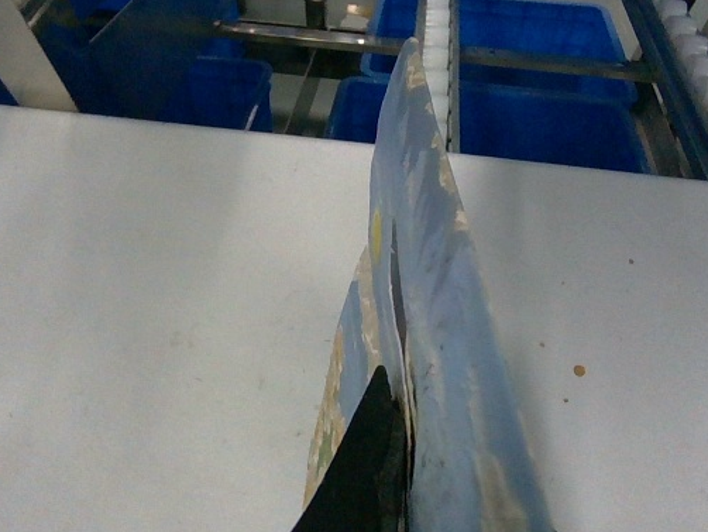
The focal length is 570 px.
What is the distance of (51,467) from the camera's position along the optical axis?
0.230 m

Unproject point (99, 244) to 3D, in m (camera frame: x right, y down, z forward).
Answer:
(-0.127, -0.011, 0.280)

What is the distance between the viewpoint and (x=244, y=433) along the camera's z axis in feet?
0.771

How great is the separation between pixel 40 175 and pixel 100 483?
6.62 inches

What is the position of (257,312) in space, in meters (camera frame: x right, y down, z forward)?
(-0.045, 0.021, 0.261)

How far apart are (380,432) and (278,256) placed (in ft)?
0.667

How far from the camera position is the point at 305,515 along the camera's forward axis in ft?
0.216

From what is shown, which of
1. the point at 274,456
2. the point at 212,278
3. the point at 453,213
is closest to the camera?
the point at 453,213

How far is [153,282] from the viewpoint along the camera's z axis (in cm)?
26.9

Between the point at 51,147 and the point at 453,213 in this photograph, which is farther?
the point at 51,147

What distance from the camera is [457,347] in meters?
0.077

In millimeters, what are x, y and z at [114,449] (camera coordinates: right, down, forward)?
(-99, 76, 233)

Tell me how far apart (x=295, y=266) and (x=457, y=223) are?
19.5cm

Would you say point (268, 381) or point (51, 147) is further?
point (51, 147)

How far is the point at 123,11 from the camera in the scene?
1.253 feet

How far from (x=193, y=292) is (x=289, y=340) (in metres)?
0.053

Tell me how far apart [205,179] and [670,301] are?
237 mm

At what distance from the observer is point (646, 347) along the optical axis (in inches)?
9.85

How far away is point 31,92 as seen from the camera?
317 millimetres

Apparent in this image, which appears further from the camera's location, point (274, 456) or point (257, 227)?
point (257, 227)

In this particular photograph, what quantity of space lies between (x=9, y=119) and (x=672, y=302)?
0.363m

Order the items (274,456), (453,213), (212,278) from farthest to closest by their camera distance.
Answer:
(212,278)
(274,456)
(453,213)

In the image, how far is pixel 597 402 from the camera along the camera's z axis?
238mm
